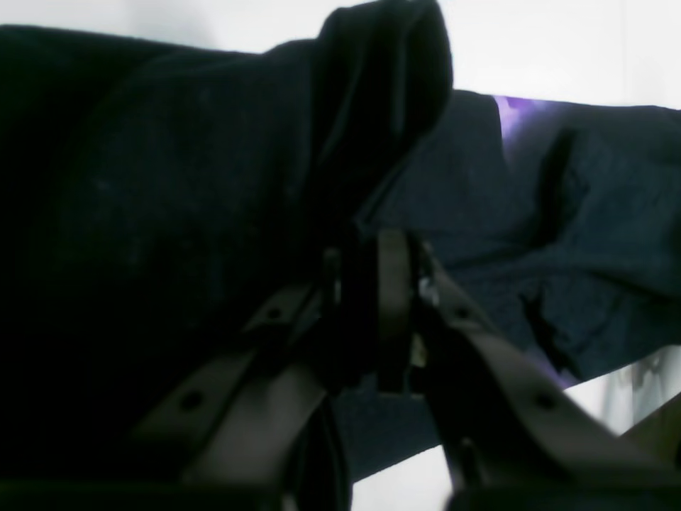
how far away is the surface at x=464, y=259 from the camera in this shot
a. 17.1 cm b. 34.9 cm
a
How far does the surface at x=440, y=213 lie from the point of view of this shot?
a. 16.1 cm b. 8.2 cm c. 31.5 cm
a
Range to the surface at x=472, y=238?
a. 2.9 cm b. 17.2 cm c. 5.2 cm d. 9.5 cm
b
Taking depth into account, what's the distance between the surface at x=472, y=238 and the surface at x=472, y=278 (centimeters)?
1.9 cm
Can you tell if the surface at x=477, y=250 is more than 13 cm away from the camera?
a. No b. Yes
b
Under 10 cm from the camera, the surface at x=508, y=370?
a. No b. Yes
b
